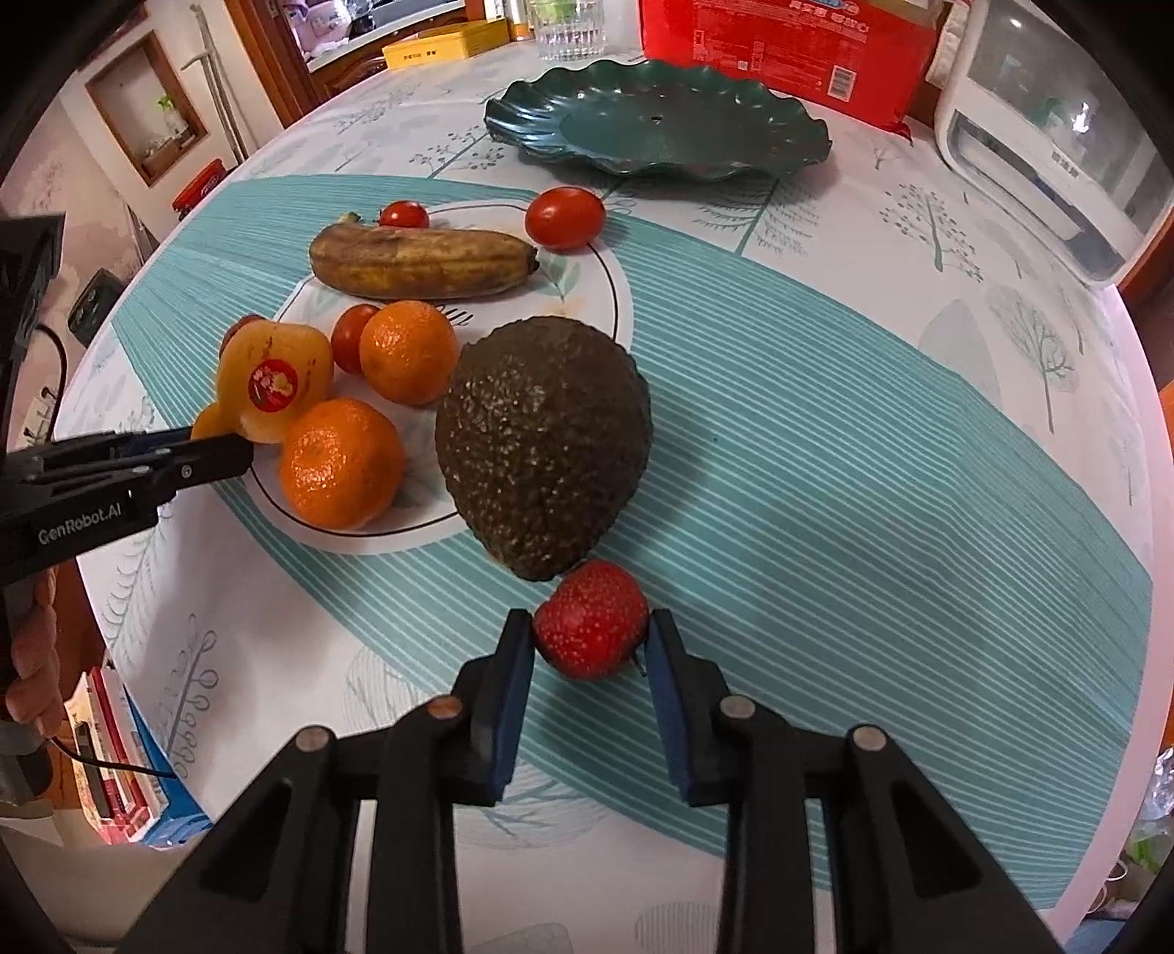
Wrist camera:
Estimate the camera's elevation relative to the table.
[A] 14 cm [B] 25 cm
A

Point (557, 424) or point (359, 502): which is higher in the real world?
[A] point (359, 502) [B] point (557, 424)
B

